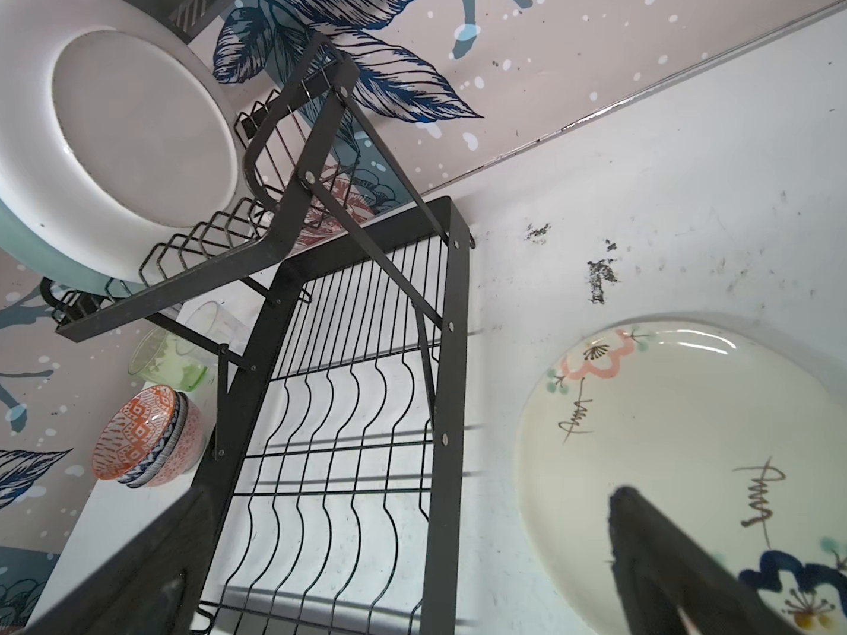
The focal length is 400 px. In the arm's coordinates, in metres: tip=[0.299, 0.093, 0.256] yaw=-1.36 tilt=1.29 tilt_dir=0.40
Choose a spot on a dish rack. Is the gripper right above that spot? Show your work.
Dish rack: at (327, 478)
Spot straight below the gripper: (619, 616)
Error right in the picture ≈ -0.236 m
Error up in the picture ≈ 0.115 m
Picture right, in the arm's axes = (cos(yaw), sin(yaw)) = (cos(-1.36), sin(-1.36)) = (0.209, -0.978)
Picture up, in the arm's axes = (-sin(yaw), cos(yaw)) = (0.978, 0.209)
Move = error right × picture right + error up × picture up = -0.236 × (0.209, -0.978) + 0.115 × (0.978, 0.209) = (0.063, 0.255) m
Goal = tip + move = (0.299, 0.093) + (0.063, 0.255) = (0.362, 0.348) m
Length of the move = √(0.063² + 0.255²) = 0.263 m
Lined up (within 0.02 m)? 0.263 ≥ 0.02, so no
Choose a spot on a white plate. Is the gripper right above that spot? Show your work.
White plate: at (94, 112)
Spot straight below the gripper: (619, 616)
Error right in the picture ≈ -0.200 m
Error up in the picture ≈ 0.249 m
Picture right, in the arm's axes = (cos(yaw), sin(yaw)) = (cos(-1.36), sin(-1.36)) = (0.209, -0.978)
Picture up, in the arm's axes = (-sin(yaw), cos(yaw)) = (0.978, 0.209)
Move = error right × picture right + error up × picture up = -0.200 × (0.209, -0.978) + 0.249 × (0.978, 0.209) = (0.202, 0.248) m
Goal = tip + move = (0.299, 0.093) + (0.202, 0.248) = (0.501, 0.341) m
Length of the move = √(0.202² + 0.248²) = 0.320 m
Lined up (within 0.02 m)? 0.320 ≥ 0.02, so no
